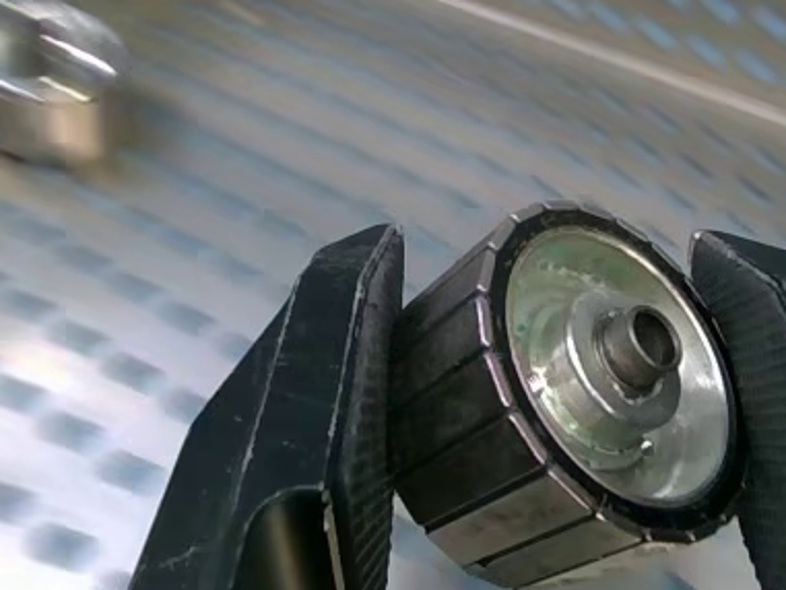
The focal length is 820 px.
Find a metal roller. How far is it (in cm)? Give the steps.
Pixel: (566, 434)
Edge pixels: (501, 224), (604, 563)
Size in the image = √((604 - 501)² + (563 - 224)²) = 354 px
Physical size ≈ 3.4 cm
Distance = focal length × physical size / size in the image = 820 × 3.4 / 354 = 7.9 cm
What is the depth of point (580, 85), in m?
0.234
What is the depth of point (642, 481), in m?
0.076
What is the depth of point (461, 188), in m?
0.200
